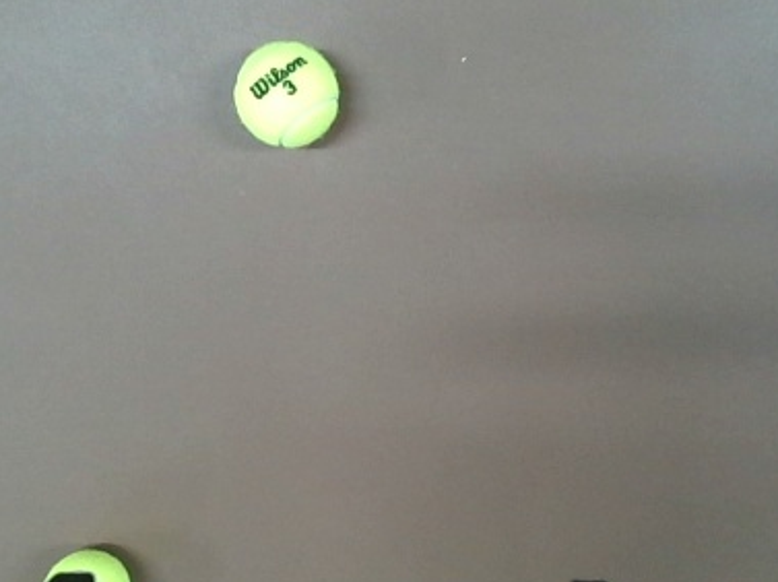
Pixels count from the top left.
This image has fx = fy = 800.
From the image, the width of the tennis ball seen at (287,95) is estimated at 7 cm.
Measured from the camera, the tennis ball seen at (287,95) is 51 cm away.
